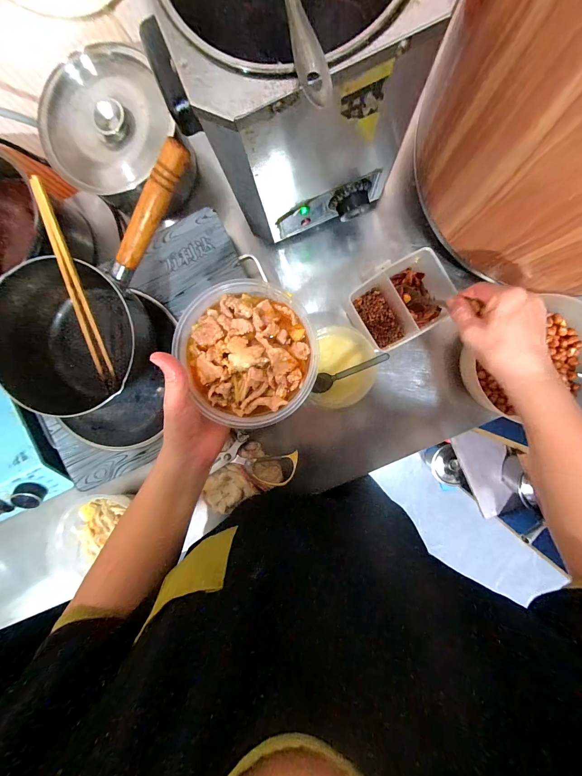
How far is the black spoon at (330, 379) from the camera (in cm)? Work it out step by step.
Edges: (312, 391), (387, 353)
Physical size across the view ≈ 11.9 cm
Size in the image = sqrt((387 - 312)^2 + (391 - 353)^2) = 84 px
Focal length ≈ 310 px
Distance = focal length * physical size / size in the image = 310 * 11.9 / 84 = 43.9 cm
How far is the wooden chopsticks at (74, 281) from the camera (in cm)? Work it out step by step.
Edges: (32, 176), (109, 383)
Physical size across the view ≈ 25.9 cm
Size in the image = sqrt((109 - 32)^2 + (383 - 176)^2) = 221 px
Distance = focal length * physical size / size in the image = 310 * 25.9 / 221 = 36.3 cm
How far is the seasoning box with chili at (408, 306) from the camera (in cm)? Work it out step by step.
Edges: (355, 327), (447, 274)
Physical size across the view ≈ 14.9 cm
Size in the image = sqrt((447 - 355)^2 + (327 - 274)^2) = 106 px
Distance = focal length * physical size / size in the image = 310 * 14.9 / 106 = 43.6 cm
